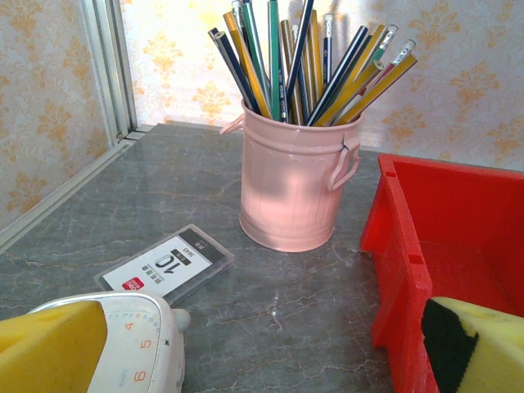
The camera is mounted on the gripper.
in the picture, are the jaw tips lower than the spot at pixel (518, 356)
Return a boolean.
False.
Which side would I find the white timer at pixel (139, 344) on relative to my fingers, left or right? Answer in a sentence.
In the photo, the white timer at pixel (139, 344) is found to the left of the gripper.
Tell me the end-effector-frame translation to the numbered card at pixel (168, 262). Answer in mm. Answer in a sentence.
In the end effector's own frame, reaching the numbered card at pixel (168, 262) takes a move of 72 millimeters to the left, 80 millimeters down and 129 millimeters forward.
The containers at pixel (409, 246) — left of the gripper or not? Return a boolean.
false
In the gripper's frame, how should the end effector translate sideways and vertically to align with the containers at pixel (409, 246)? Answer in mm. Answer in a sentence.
The alignment correction needed for the containers at pixel (409, 246) in the gripper frame is 80 millimeters to the right and 28 millimeters down.
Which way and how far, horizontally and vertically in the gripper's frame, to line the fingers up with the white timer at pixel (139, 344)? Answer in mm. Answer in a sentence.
To line the gripper up with the white timer at pixel (139, 344) in its own frame, it should move 60 millimeters to the left and 63 millimeters down.
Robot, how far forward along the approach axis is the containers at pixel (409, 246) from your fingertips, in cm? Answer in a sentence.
The containers at pixel (409, 246) lies ahead of the gripper tips, along the gripper axis, by 7.8 centimeters.
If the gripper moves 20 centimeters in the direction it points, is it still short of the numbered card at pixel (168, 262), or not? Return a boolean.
false
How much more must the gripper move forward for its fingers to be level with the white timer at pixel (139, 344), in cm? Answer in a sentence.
The forward offset of the white timer at pixel (139, 344) from the gripper's fingertips along the gripper's pointing direction is 4.1 centimeters.
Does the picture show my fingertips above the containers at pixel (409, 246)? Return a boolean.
False.
